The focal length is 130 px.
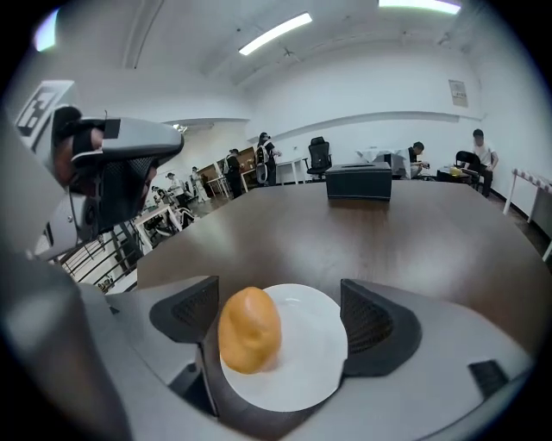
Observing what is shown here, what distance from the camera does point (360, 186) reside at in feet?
1.270

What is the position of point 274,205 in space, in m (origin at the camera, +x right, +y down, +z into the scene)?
(-0.012, -0.048, 0.572)

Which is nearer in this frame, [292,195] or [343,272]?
[343,272]

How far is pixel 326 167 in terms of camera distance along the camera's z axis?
115.34 inches

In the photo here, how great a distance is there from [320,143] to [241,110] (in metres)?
2.455

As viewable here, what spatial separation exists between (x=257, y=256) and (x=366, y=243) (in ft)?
0.804

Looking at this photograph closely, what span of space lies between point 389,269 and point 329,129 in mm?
3678

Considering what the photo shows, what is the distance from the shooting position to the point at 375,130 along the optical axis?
2282 millimetres

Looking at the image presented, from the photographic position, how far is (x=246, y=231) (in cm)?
43.3

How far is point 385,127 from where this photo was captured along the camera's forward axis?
2125 millimetres

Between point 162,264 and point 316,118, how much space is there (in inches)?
152.59

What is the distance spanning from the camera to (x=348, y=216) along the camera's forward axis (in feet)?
1.114

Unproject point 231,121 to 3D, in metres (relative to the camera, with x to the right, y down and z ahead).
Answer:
(-1.296, -2.695, 3.113)

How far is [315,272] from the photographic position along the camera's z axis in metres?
0.221

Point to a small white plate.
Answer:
(315, 366)

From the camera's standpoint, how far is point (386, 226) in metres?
0.257

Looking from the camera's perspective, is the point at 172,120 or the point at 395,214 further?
the point at 172,120

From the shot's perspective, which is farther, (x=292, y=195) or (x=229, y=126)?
(x=229, y=126)
